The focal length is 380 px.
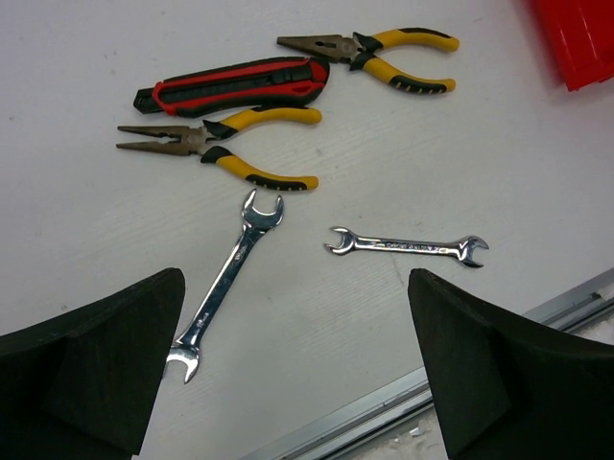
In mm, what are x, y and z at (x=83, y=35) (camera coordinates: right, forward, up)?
(-182, 300, 161)

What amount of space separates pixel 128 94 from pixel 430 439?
38.4cm

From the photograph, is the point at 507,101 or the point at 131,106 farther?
the point at 507,101

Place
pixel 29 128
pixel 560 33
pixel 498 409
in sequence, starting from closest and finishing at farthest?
pixel 498 409, pixel 29 128, pixel 560 33

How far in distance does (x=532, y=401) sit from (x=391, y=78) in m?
0.31

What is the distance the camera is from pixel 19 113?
289 mm

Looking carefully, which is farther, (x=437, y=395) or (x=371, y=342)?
(x=371, y=342)

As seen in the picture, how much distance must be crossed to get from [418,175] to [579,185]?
16.7cm

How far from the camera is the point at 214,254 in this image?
1.003ft

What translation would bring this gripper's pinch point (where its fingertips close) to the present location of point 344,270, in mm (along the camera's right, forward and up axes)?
(36, 172, -14)

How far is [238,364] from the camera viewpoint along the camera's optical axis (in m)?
0.30

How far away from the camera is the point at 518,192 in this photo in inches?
13.78

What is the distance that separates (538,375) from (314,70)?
29.6cm

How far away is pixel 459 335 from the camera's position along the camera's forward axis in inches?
3.95

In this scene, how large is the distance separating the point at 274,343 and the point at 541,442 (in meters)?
0.26

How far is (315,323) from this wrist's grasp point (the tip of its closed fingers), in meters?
0.18

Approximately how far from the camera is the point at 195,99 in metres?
0.30

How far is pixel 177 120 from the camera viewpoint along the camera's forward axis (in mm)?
306

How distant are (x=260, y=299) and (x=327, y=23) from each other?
0.818 feet

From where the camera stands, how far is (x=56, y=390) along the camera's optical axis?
76 mm

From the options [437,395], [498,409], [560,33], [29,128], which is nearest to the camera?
[498,409]

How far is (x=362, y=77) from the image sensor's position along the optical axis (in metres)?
0.33

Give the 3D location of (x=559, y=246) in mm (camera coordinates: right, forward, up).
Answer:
(239, 354, -11)

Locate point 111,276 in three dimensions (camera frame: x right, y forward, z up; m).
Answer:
(-0.156, 0.293, -0.033)

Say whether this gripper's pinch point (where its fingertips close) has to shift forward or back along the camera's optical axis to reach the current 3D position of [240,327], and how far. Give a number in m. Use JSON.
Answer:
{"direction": "forward", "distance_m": 0.156}

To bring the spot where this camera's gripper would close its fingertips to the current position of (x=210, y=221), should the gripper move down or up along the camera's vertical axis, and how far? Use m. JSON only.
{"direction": "up", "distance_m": 0.027}
